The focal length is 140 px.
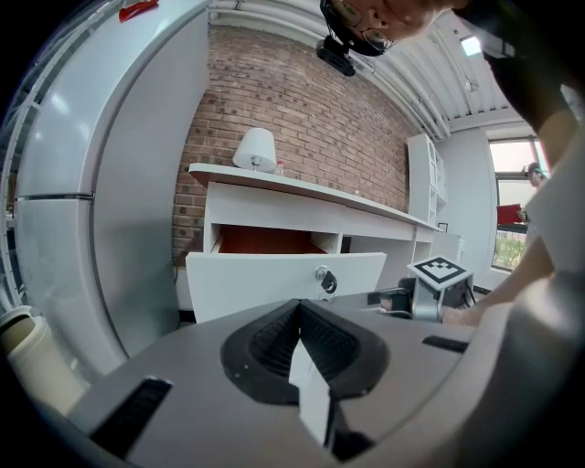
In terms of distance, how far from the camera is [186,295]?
642mm

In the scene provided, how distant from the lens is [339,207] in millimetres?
342

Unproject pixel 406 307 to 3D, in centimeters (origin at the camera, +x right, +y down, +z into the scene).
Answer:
(13.1, 8.7, 12.3)

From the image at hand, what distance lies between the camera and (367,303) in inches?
5.87

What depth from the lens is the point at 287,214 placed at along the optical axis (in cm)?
29.3

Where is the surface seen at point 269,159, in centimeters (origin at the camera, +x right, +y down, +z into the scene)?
(-11.0, -32.8, 56.9)

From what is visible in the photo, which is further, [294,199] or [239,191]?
[294,199]

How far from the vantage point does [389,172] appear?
3.978ft

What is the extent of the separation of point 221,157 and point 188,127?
0.828 feet

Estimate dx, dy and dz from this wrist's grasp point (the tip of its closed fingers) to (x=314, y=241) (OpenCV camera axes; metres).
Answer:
(0.061, -0.024, 0.340)

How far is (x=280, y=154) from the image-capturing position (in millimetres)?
793

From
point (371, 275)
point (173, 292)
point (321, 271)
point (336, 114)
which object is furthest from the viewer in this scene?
point (336, 114)

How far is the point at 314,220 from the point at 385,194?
1.287 meters

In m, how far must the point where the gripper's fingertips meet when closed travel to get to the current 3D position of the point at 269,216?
0.199

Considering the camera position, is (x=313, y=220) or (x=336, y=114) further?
(x=336, y=114)

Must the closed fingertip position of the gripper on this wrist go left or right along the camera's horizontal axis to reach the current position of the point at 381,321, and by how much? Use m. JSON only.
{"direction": "right", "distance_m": 0.039}

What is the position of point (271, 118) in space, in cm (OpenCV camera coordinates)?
(-14.2, -74.1, 73.8)

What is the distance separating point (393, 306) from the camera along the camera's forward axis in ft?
0.437

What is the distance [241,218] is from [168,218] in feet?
1.883

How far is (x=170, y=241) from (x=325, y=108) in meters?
1.397

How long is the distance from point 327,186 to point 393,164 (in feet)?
3.258

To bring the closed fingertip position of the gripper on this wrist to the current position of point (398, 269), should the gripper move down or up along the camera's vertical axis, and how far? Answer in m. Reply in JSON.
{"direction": "down", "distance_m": 0.141}

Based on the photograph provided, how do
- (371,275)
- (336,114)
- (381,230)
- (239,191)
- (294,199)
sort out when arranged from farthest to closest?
(336,114), (381,230), (294,199), (239,191), (371,275)

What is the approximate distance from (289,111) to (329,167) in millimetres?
488

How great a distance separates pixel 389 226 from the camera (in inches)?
18.08

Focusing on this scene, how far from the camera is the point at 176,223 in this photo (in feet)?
2.053

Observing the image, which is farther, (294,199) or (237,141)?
(237,141)
